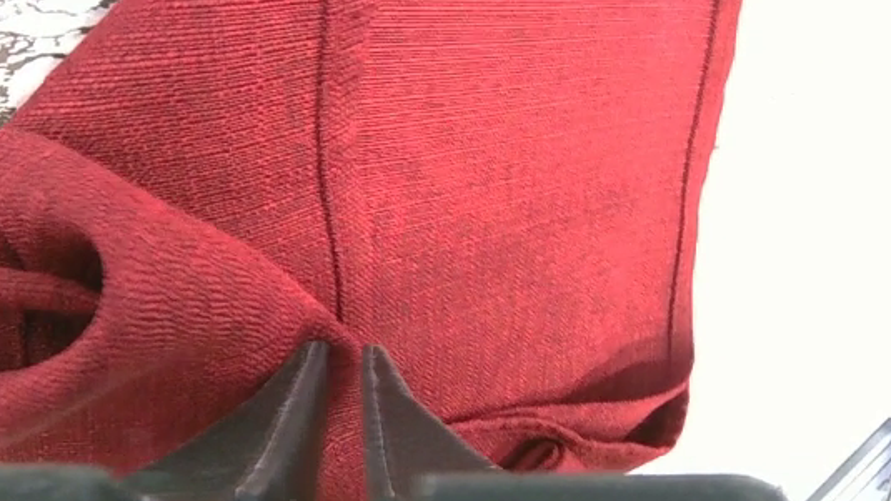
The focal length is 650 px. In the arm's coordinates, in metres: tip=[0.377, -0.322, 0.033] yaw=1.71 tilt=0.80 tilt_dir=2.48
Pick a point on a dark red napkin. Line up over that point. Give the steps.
Dark red napkin: at (398, 110)
Spot straight below the gripper: (318, 345)
Gap right in the image ≈ 0.024 m
Gap up in the image ≈ 0.053 m
Image right, in the arm's axes = (cos(yaw), sin(yaw)) = (cos(1.71), sin(1.71)) = (-0.139, 0.990)
Image up, in the arm's axes = (-sin(yaw), cos(yaw)) = (-0.990, -0.139)
Move = gap right × image right + gap up × image up = 0.024 × (-0.139, 0.990) + 0.053 × (-0.990, -0.139) = (-0.056, 0.016) m
New position = tip + move = (0.377, -0.322) + (-0.056, 0.016) = (0.321, -0.306) m
Distance to move = √((-0.056)² + 0.016²) = 0.058 m
Lined up to begin with (within 0.02 m)? 0.058 ≥ 0.02, so no
